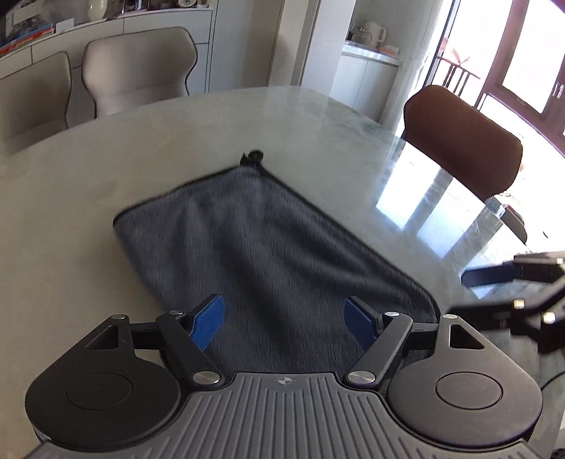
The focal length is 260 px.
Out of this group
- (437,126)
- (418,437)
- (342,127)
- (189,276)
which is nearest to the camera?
(418,437)

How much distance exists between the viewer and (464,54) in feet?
3.842

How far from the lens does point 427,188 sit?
1.235 feet

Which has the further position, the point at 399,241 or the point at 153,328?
the point at 399,241

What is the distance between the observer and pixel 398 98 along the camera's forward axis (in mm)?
1686

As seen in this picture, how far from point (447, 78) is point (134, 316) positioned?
2.129 meters

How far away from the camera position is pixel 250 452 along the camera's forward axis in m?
0.036

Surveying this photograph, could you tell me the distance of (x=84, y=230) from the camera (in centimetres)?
20.2

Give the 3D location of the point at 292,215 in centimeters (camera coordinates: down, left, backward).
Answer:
(-2.1, -0.8, -24.3)

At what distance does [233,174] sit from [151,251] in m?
0.124

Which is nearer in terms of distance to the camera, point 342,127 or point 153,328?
point 153,328

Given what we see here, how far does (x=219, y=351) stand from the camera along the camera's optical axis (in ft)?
0.501

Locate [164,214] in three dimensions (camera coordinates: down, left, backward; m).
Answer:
(-0.020, 0.100, -0.210)

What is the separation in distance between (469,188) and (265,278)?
0.749 metres

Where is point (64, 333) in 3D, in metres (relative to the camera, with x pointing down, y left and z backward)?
(0.071, 0.164, -0.139)

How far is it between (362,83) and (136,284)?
1.816 meters

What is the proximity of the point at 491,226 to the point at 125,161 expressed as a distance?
0.565 metres

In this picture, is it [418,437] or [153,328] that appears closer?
[418,437]

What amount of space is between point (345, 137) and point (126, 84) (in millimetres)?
806

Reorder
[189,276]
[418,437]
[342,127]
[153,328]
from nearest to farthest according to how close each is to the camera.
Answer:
1. [418,437]
2. [153,328]
3. [189,276]
4. [342,127]

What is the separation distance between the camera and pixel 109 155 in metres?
0.280

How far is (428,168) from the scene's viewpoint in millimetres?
430

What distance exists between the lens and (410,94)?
63.77 inches
